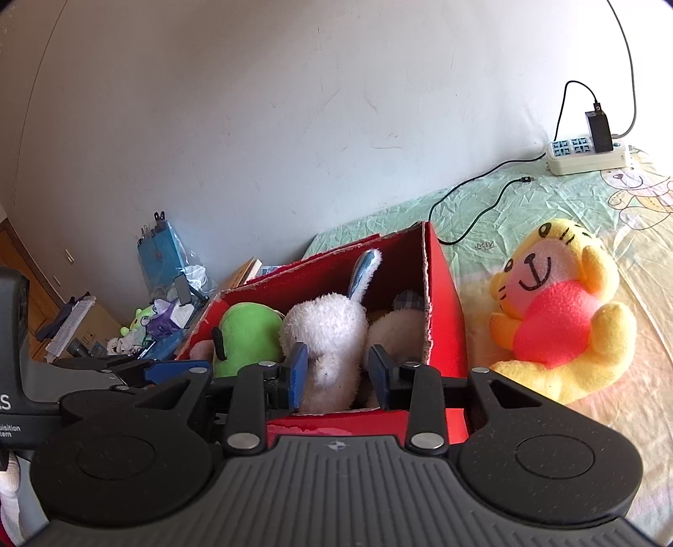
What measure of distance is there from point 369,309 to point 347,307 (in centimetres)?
10.5

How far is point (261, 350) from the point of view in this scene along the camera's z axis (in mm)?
285

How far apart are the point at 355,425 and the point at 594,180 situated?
1.692 ft

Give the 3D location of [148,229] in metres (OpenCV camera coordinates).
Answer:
(-0.644, -0.146, 0.924)

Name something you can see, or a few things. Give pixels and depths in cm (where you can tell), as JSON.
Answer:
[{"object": "yellow tiger plush", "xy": [559, 312], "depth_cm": 19.1}, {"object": "box", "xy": [446, 302]}, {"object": "white bunny plush", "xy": [328, 328], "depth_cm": 23.4}]

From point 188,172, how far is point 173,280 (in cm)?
34.5

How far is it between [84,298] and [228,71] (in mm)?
1201

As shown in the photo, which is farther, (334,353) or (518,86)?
(518,86)

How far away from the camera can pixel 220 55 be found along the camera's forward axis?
54.5 centimetres

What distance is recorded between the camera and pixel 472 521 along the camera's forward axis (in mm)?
34

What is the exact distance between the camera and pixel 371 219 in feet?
2.25

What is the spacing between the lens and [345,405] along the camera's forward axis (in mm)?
218

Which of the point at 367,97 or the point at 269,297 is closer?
the point at 269,297

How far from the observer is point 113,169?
82.3 centimetres

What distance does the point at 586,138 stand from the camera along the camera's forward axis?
40.9 centimetres

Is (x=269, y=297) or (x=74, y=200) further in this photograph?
(x=74, y=200)

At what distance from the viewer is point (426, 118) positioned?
0.55 metres

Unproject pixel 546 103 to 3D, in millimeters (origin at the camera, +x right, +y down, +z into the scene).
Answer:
(411, -334, 450)
